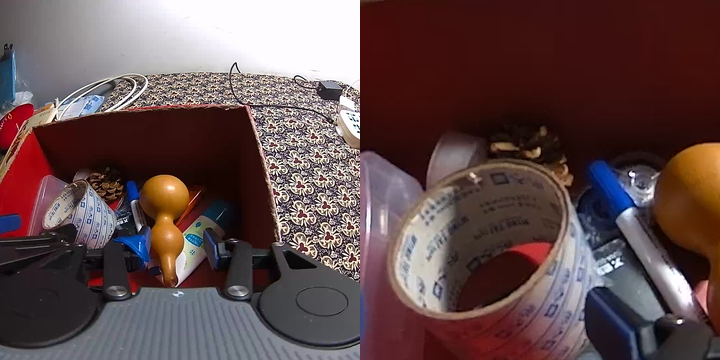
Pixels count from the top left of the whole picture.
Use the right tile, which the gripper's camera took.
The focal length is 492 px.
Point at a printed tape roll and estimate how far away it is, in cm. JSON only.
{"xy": [534, 331], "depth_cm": 17.8}
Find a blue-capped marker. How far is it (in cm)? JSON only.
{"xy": [640, 238], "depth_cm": 23.4}
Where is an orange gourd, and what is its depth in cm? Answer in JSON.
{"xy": [709, 198], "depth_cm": 20.9}
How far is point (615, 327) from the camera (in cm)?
11.0
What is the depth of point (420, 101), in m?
0.247
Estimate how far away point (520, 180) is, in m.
0.218
